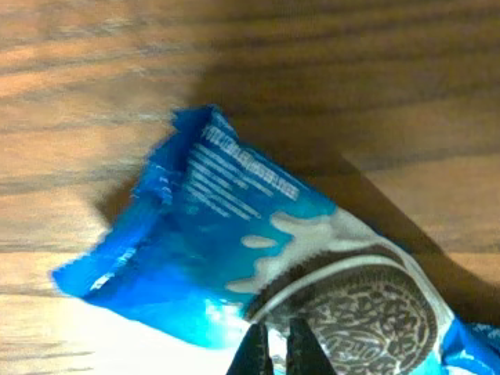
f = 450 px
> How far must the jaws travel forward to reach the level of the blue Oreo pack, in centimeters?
The blue Oreo pack is 1.6 centimetres ahead.
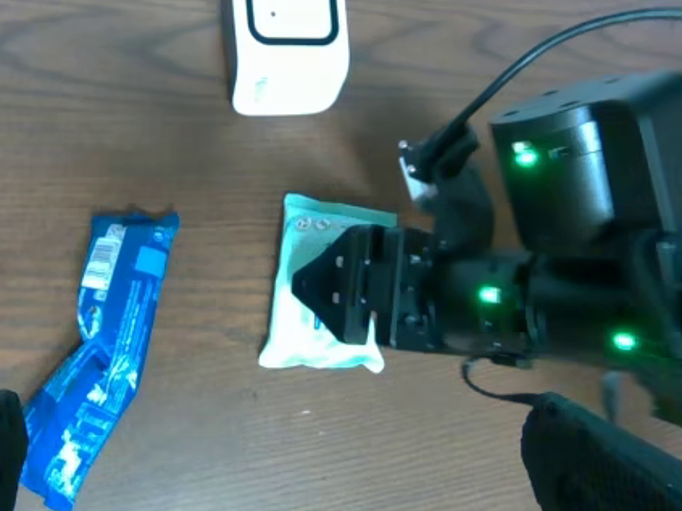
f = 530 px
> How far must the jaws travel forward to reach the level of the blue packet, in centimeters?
The blue packet is 15.7 centimetres ahead.
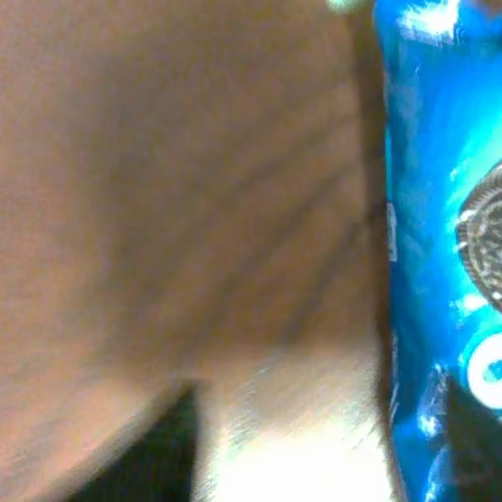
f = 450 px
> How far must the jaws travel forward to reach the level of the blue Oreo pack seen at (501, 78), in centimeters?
The blue Oreo pack is 4.7 centimetres ahead.
